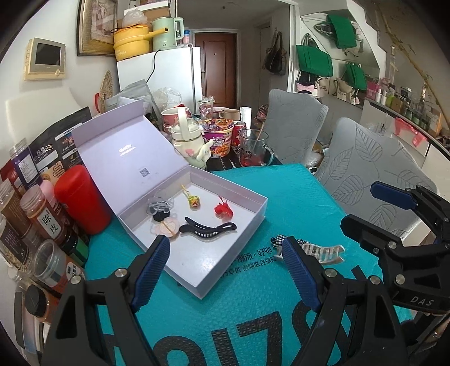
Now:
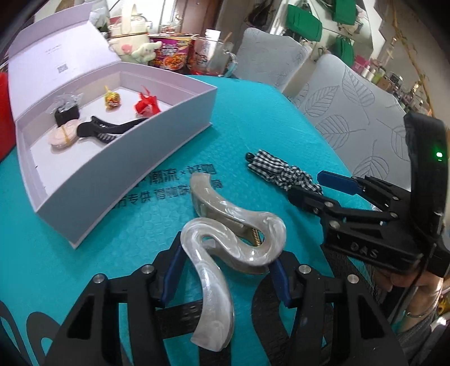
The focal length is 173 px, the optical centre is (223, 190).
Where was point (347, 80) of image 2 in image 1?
[359, 140]
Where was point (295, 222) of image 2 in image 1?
hidden
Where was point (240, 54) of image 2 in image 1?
[270, 118]
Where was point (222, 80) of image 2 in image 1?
[265, 171]
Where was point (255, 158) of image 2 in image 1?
[293, 241]
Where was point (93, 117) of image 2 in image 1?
[187, 219]
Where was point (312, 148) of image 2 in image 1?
[331, 218]
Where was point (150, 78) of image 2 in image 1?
[218, 184]
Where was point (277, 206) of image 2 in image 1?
hidden
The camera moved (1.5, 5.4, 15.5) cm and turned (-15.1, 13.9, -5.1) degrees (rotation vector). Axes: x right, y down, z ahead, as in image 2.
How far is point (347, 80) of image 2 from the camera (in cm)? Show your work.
In image 1: (359, 140)
Lens distortion: too large to triangulate
Depth ≈ 30.6 cm
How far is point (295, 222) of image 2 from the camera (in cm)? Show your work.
In image 1: hidden, so can't triangulate
Depth ≈ 16.6 cm
